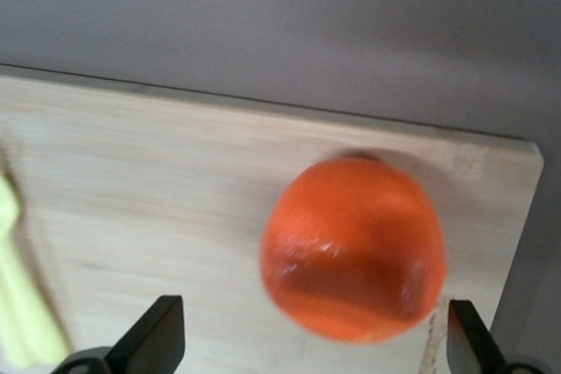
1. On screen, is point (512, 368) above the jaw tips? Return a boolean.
false
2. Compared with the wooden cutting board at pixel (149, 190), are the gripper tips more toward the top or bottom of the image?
bottom
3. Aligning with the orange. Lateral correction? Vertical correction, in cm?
1.3 to the right; 2.6 up
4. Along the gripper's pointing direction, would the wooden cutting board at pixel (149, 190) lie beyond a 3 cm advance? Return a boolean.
true
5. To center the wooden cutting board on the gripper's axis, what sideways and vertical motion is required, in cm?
8.8 to the left; 3.8 up
